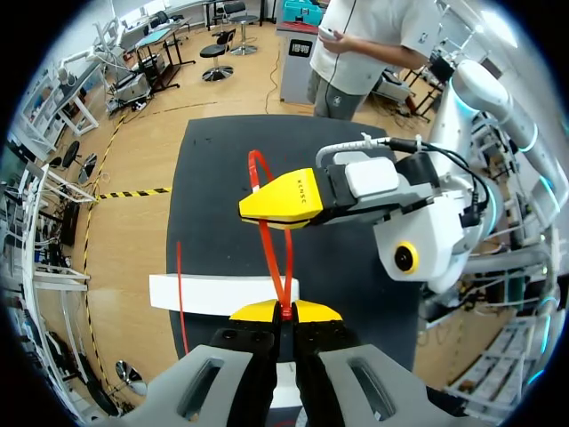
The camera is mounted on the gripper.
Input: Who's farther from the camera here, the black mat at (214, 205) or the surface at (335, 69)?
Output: the surface at (335, 69)
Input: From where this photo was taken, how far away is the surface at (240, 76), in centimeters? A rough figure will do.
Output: approx. 155 centimeters
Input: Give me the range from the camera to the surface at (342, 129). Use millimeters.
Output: approx. 540 millimeters
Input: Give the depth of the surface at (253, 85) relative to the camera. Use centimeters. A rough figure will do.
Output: approx. 152 centimeters
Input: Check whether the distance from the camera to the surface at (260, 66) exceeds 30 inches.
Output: yes
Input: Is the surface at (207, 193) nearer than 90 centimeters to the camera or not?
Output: yes
